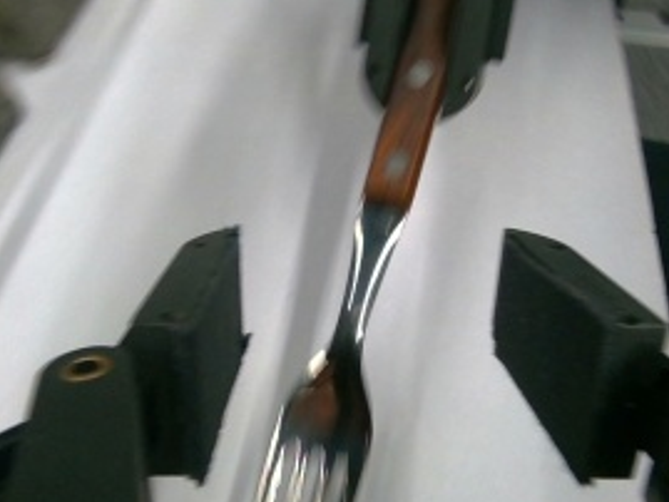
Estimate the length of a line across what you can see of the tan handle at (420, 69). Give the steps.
Real span ≈ 1.2 cm
Endpoints: (400, 64), (443, 75)
Span in the image = √((443 - 400)² + (75 - 64)²) = 44 px
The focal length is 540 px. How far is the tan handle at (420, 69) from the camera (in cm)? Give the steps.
Distance = focal length · real span / span in the image = 540 · 1.2 / 44 = 14.7 cm
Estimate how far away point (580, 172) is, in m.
0.216
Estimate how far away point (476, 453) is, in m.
0.165
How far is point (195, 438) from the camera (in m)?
0.074
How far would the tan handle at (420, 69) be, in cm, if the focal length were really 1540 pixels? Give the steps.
Distance = focal length · real span / span in the image = 1540 · 1.2 / 44 = 42.0 cm
